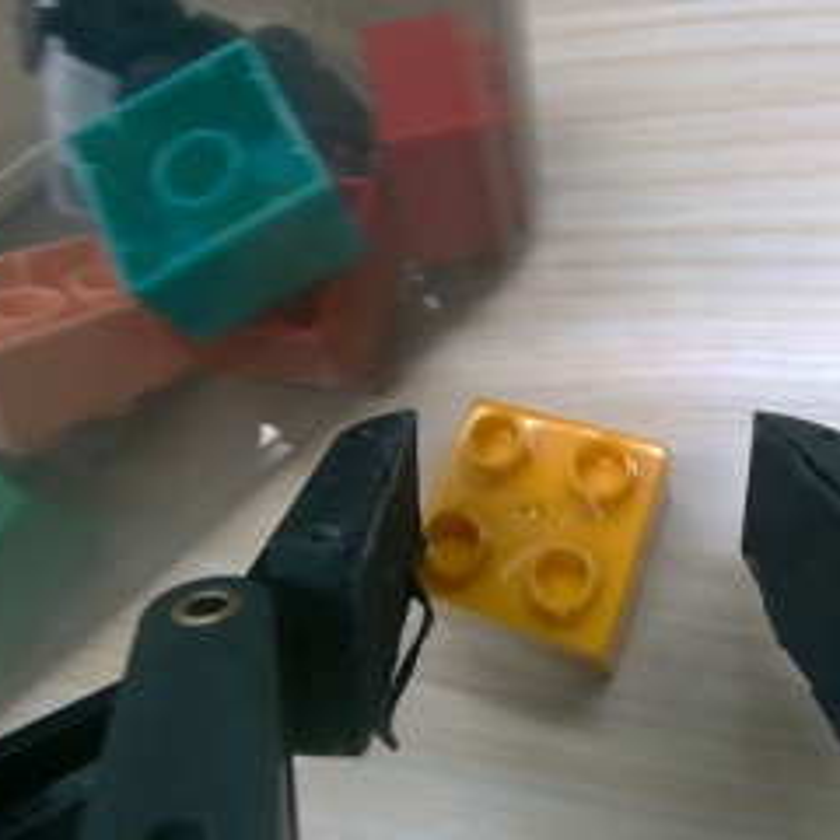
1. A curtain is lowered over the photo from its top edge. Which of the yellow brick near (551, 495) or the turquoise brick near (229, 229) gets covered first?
the turquoise brick
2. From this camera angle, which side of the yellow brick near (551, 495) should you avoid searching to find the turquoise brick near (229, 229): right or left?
right
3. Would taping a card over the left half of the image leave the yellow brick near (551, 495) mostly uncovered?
yes
